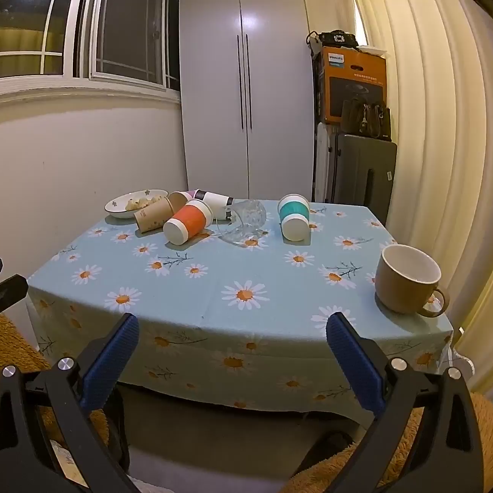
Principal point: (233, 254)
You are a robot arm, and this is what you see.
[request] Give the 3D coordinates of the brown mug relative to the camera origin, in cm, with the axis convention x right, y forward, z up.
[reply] (22.3, 21.8, -3.6)
